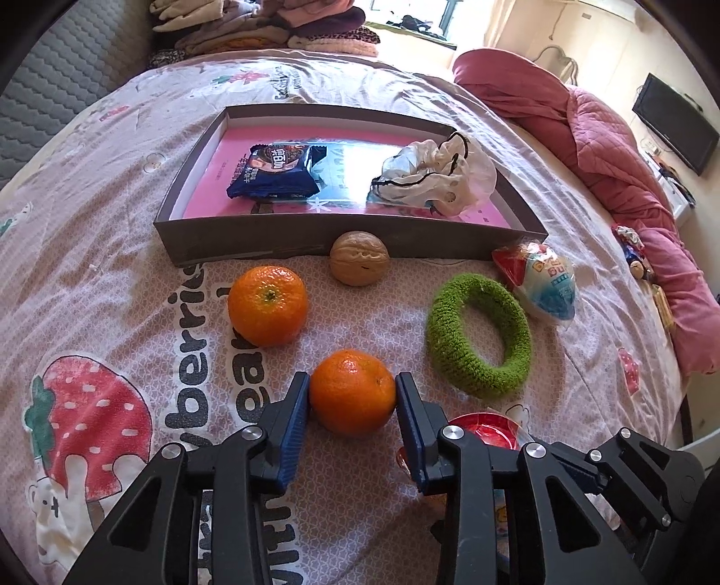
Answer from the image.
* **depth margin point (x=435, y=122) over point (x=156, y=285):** 6.5 inches.
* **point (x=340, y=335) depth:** 5.6 inches.
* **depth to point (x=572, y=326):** 7.4 inches.
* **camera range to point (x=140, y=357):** 4.4 inches.
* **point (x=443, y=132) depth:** 12.3 inches.
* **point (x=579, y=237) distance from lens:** 11.4 inches.
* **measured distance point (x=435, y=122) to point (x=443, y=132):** 0.7 inches.
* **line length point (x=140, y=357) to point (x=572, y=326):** 12.2 inches.
